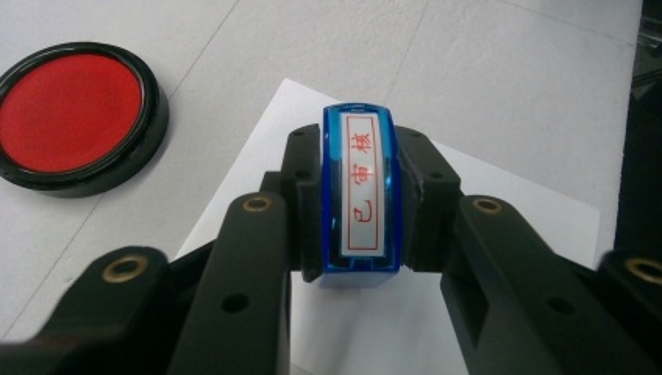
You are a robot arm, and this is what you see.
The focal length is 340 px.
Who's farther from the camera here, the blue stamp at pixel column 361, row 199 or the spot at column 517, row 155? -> the spot at column 517, row 155
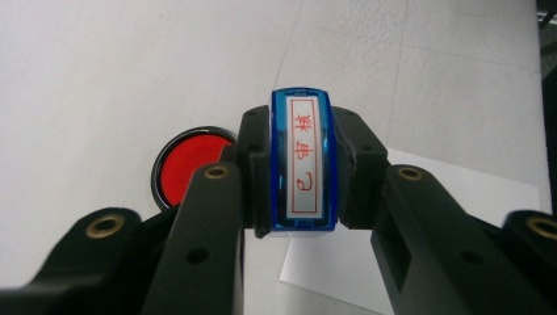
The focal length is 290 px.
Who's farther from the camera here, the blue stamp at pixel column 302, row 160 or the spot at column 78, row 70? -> the spot at column 78, row 70
